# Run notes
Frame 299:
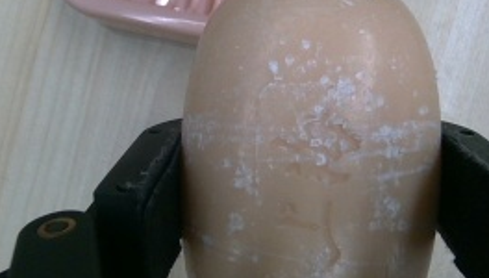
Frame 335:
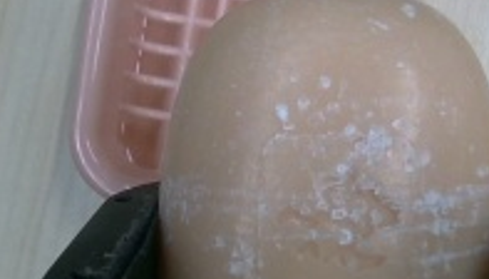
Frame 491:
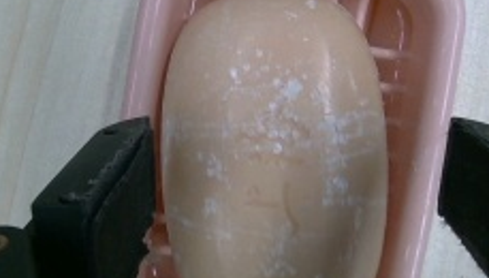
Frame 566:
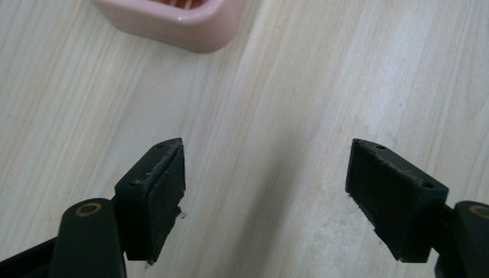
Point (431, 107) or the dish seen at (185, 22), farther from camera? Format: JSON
{"result": "point (431, 107)"}

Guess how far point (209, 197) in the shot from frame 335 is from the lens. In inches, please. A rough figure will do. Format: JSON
{"result_in": 3}

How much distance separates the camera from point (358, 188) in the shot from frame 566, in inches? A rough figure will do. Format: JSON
{"result_in": 4}

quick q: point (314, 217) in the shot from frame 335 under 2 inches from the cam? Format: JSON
{"result": false}

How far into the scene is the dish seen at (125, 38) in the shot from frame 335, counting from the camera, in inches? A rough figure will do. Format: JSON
{"result_in": 6}

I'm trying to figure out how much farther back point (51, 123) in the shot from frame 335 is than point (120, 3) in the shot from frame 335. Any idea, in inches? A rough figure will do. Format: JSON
{"result_in": 1}

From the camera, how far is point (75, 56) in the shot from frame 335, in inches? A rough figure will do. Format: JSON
{"result_in": 7}

